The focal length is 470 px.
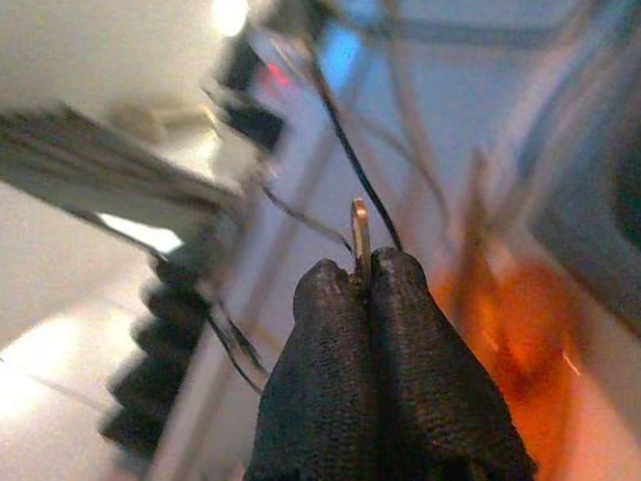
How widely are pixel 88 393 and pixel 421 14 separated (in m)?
0.825

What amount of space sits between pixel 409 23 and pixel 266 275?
295 mm

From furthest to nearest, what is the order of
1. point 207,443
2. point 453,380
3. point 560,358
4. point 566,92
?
1. point 207,443
2. point 566,92
3. point 560,358
4. point 453,380

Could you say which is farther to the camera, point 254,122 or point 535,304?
point 254,122

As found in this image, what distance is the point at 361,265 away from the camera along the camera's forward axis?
0.299 feet

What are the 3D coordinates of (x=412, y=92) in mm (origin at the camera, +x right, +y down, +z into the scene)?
(89, -142, 446)

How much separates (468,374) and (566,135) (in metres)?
0.422

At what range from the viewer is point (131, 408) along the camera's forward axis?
2.273 ft

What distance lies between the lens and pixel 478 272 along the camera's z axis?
0.311 meters

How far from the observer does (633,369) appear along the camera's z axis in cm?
22.9

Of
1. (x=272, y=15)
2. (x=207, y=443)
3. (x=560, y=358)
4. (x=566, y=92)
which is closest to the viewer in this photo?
(x=560, y=358)

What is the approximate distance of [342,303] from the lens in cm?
7.7

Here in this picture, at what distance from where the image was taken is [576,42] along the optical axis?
1.339 feet

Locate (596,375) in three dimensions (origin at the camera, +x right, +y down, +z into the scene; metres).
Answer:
(0.154, 0.075, 0.253)

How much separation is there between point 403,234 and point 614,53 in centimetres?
24.6

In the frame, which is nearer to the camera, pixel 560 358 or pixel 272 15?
pixel 560 358

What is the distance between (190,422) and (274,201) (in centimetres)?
35.0

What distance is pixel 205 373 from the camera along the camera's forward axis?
58.7cm

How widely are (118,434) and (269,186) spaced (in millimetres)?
503

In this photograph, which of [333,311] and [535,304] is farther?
[535,304]

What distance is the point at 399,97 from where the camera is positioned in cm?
44.9

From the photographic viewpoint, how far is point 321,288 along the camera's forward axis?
0.268 feet

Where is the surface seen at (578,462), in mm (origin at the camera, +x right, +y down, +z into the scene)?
(134, 115, 235)
